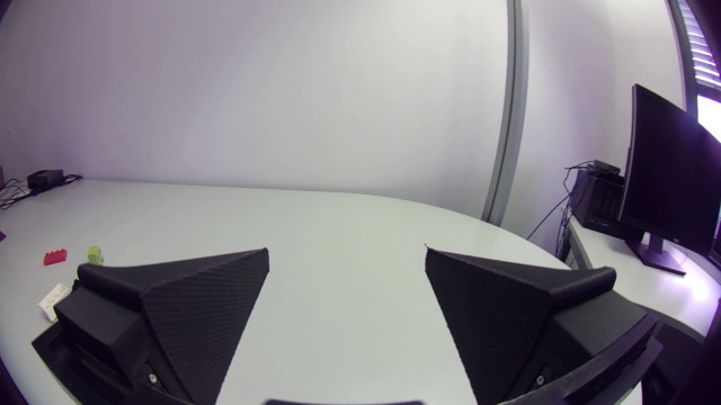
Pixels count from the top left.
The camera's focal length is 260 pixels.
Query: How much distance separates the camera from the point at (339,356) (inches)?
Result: ~9.4 in.
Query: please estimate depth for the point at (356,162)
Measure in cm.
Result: ~80.6 cm.
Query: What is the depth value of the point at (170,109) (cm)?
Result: ~64.9 cm.
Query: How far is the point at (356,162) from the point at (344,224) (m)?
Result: ~0.284 m.
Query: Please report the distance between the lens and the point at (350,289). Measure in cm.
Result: ~35.9 cm.
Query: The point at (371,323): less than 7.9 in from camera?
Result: No.
